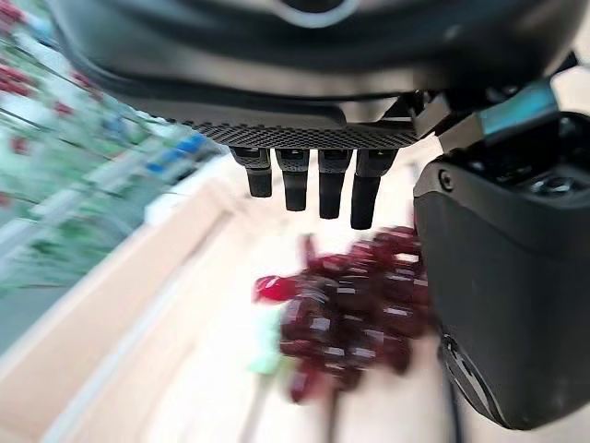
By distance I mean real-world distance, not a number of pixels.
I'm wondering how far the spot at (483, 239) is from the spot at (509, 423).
The 3D distance between the spot at (509, 423) and the spot at (483, 239) comes to 3.0 inches.

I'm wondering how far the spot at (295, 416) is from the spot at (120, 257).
The 3D distance between the spot at (120, 257) and the spot at (295, 416) comes to 8.8 inches.

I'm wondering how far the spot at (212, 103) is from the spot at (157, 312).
The 3D distance between the spot at (157, 312) and the spot at (212, 103) comes to 10.6 inches.

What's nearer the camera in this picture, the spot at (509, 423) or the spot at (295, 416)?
From the camera's viewpoint, the closer of the spot at (509, 423) and the spot at (295, 416) is the spot at (509, 423).

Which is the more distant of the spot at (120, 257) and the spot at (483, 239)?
Out of the spot at (120, 257) and the spot at (483, 239), the one further from the camera is the spot at (120, 257).

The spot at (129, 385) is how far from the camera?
The spot at (129, 385) appears at a camera distance of 9.1 inches.

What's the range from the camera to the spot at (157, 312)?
The distance between the lens and the spot at (157, 312) is 10.7 inches.

